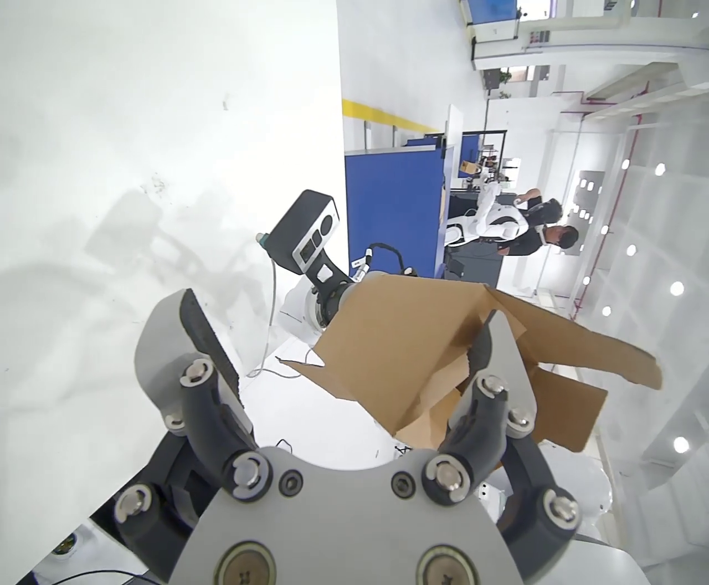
between the carton near (399, 359) and point (591, 494) which is further from camera
=> Point (591, 494)
Out of point (63, 264) and point (582, 55), which is closer in?
=> Point (63, 264)
Who's closer to the camera, point (613, 316) or point (255, 455)?
=> Point (255, 455)
Depth reading at point (228, 19)? (in centimeters) Round it. Write numbers in words.
=> Twenty-eight centimetres
What's the camera depth reading for point (494, 396)? (in centimeters) Round it. Write numbers in words.
=> Eight centimetres
What distance is there between the carton near (399, 359) and point (255, 455)? (in centimeters) Round it. Write numbers in words.
=> Ten centimetres
how far is it point (228, 19) to point (494, 396)
(in centimeters) Round it. Write numbers in words.
=> Forty-four centimetres
How long would a straight line from point (63, 264) to point (582, 55) be? (in centimeters) Round it. Write numbers in words.
=> Seven hundred forty-one centimetres
